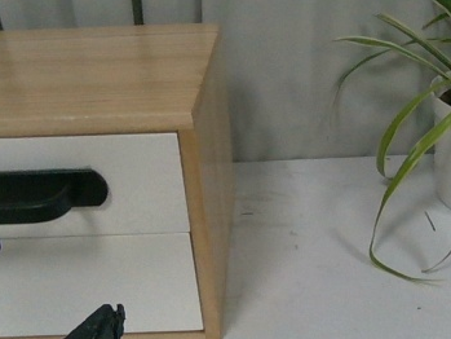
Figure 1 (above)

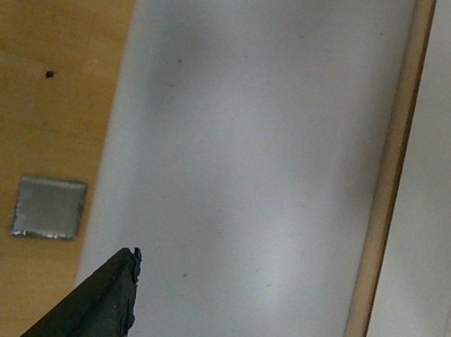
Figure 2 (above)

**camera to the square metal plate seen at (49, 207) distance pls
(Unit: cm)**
88.9

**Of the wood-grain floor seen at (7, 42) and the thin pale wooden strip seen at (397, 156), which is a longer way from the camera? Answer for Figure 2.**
wood-grain floor

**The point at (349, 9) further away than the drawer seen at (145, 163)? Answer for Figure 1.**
Yes

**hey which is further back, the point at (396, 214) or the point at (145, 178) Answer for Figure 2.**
point at (396, 214)

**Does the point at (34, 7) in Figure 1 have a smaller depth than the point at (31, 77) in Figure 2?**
Yes

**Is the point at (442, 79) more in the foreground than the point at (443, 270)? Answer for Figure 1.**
No

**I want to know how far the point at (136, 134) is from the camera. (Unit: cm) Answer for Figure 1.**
33.8

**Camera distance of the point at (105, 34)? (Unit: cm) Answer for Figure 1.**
54.1

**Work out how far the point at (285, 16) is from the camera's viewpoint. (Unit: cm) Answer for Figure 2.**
23.1

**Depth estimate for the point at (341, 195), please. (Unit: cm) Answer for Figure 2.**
26.2

